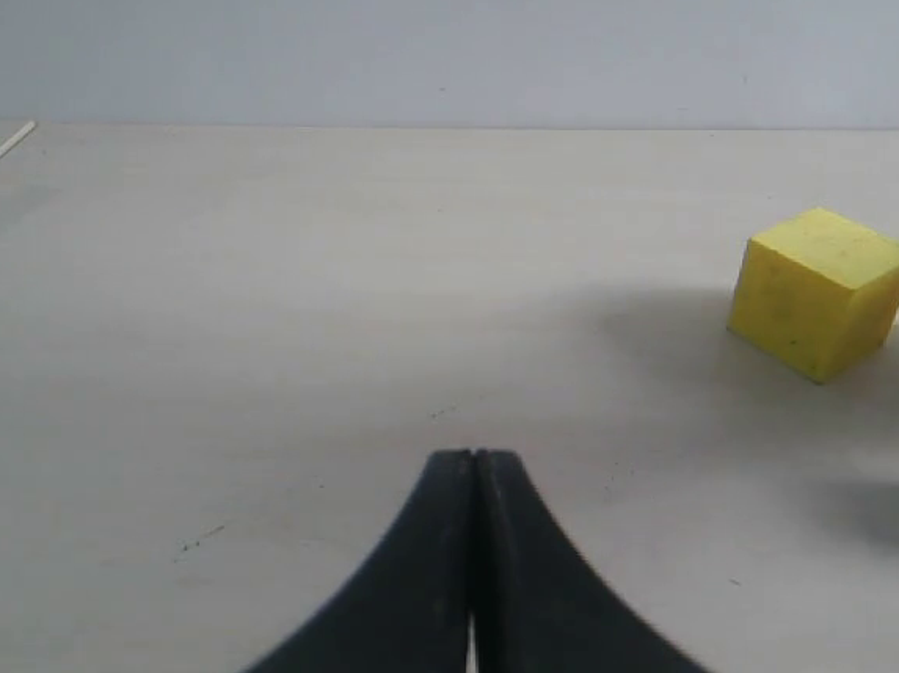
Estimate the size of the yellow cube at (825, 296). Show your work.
Physical size ≈ 8.4 cm
Edge pixels: (745, 260), (890, 327)
Size in pixels = √((890 - 745)² + (327 - 260)²) = 160 px
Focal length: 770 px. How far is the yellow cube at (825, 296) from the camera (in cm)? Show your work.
Depth = focal length · physical size / size in pixels = 770 · 8.4 / 160 = 40.4 cm
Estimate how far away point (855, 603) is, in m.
0.297
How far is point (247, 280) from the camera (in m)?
0.473
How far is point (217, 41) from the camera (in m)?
0.625
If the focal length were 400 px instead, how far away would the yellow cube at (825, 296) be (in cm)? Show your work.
Depth = focal length · physical size / size in pixels = 400 · 8.4 / 160 = 21.0 cm
